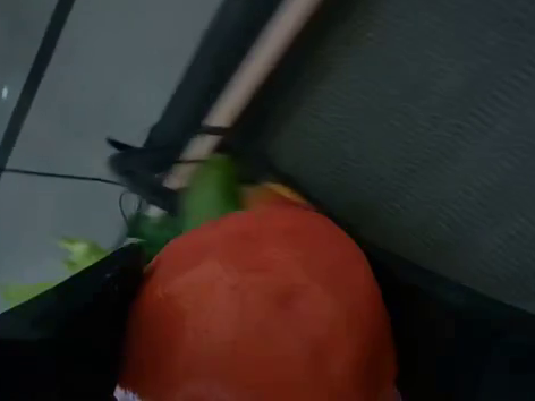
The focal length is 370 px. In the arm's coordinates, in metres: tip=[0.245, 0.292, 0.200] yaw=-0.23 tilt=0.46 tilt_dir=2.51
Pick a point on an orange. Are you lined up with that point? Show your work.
Orange: pixel (252, 299)
Spot straight below the gripper: (255, 264)
Error right in the picture ≈ 0.011 m
Error up in the picture ≈ 0.006 m (as if seen from straight overhead; perspective puts the point's pixel below the landing spot)
Picture right, in the arm's axes = (cos(yaw), sin(yaw)) = (cos(-0.23), sin(-0.23)) = (0.974, -0.228)
Picture up, in the arm's axes = (-sin(yaw), cos(yaw)) = (0.228, 0.974)
Move = error right × picture right + error up × picture up = 0.011 × (0.974, -0.228) + 0.006 × (0.228, 0.974) = (0.012, 0.003) m
Goal = tip + move = (0.245, 0.292) + (0.012, 0.003) = (0.257, 0.295) m
Distance to move = √(0.012² + 0.003²) = 0.012 m
Lined up (within 0.02 m)? 0.012 < 0.02, so yes
